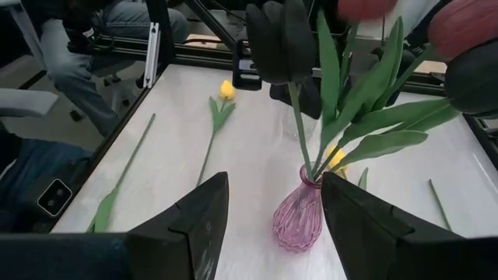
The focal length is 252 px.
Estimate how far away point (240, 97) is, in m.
0.574
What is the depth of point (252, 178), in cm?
42.9
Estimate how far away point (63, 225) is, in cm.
35.4
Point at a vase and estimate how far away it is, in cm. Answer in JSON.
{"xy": [297, 218], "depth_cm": 30.9}
